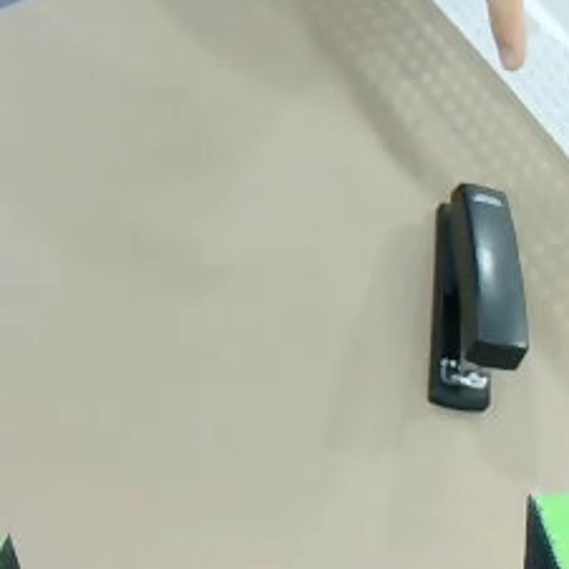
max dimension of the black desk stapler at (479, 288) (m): 0.117
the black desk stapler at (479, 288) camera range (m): 0.429
